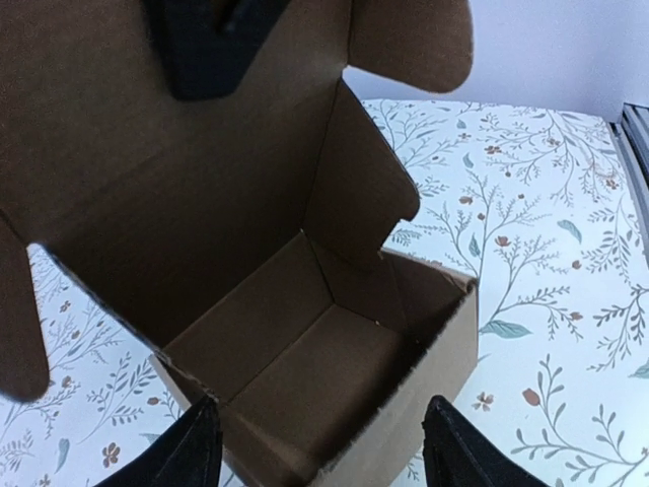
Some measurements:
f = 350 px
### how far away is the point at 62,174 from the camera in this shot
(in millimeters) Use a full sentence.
The z-distance from the camera to the point at 62,174 is 54 mm.

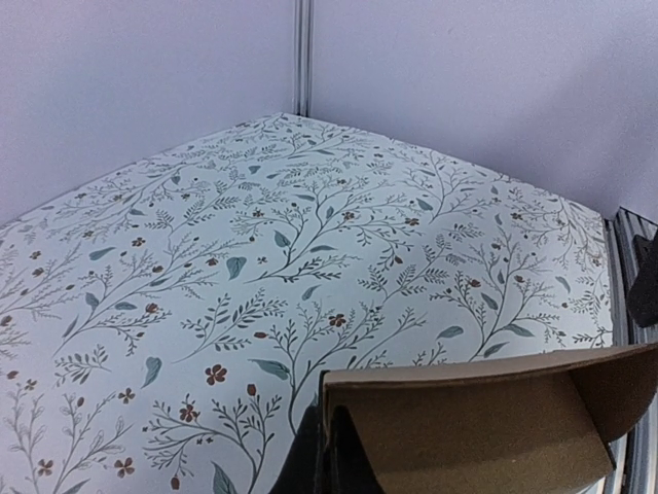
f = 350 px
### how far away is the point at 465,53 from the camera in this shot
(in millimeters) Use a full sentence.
The z-distance from the camera to the point at 465,53 is 549 mm.

